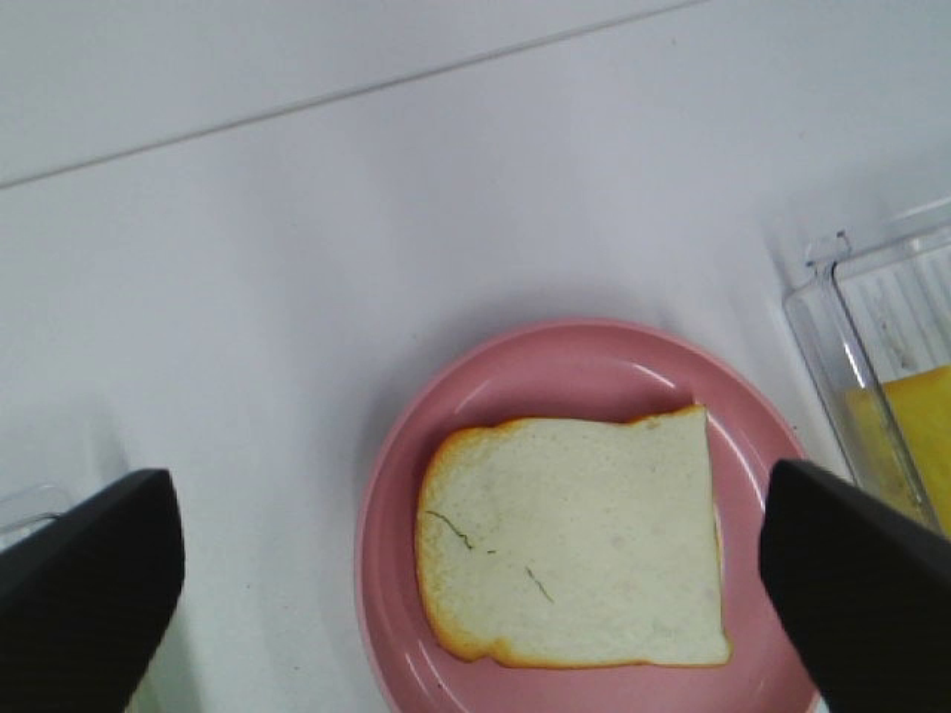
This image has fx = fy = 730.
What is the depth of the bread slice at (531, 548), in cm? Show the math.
Physical span ≈ 12.9 cm
Opposite edges: (416, 557), (715, 534)
Apparent span = √((715 − 416)² + (557 − 534)²) = 300 px
Distance = focal length × physical span / apparent span = 730 × 12.9 / 300 = 31.4 cm
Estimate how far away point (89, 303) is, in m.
0.33
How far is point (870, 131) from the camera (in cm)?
39.0
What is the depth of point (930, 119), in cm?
39.5
